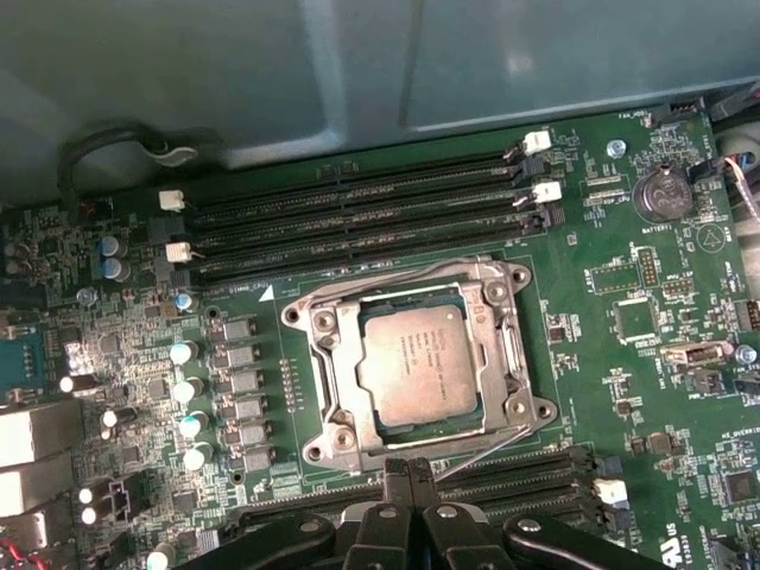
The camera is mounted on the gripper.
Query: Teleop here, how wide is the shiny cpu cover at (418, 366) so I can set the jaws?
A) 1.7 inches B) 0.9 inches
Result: A) 1.7 inches
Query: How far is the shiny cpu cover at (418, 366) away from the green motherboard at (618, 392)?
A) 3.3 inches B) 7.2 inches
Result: A) 3.3 inches
